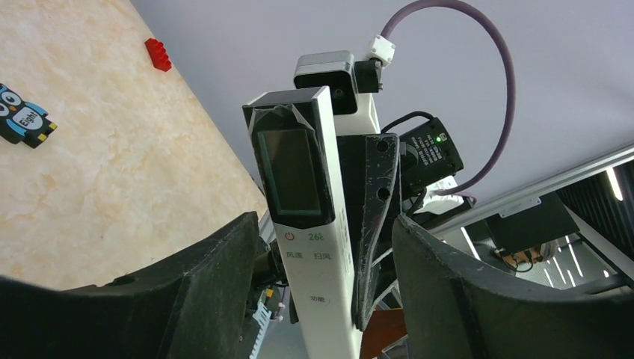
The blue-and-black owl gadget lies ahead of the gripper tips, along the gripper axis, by 22.0 cm.
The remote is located 2.6 cm from the end effector's fingertips.
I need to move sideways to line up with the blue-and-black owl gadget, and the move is 35.6 cm to the left.
